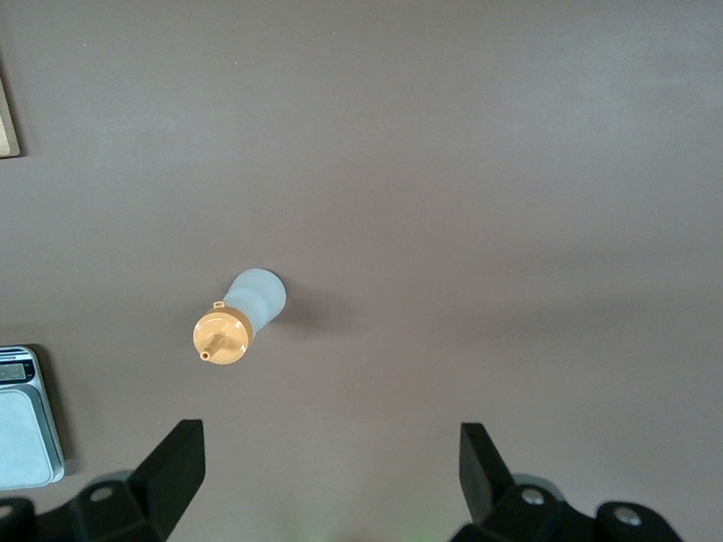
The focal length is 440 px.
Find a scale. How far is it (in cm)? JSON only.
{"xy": [31, 454], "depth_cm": 58.5}
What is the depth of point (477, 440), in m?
0.13
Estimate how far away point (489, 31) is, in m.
0.49
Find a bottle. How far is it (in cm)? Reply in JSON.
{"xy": [224, 332], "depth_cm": 40.8}
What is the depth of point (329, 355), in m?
0.58
